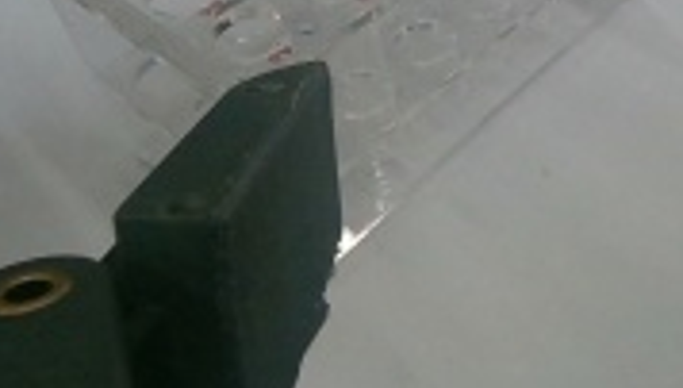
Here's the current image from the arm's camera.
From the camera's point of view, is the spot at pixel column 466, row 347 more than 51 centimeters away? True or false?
False.
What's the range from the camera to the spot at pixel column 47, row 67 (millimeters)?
The depth is 303 millimeters.
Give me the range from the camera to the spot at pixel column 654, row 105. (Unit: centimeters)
The spot at pixel column 654, row 105 sits about 24.1 centimeters away.
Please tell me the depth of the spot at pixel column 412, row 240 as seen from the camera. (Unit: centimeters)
Estimated at 23.0 centimeters.
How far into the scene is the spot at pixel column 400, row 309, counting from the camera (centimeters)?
It's roughly 21.7 centimeters from the lens.
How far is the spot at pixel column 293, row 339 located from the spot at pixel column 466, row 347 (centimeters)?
Just about 12.7 centimeters.
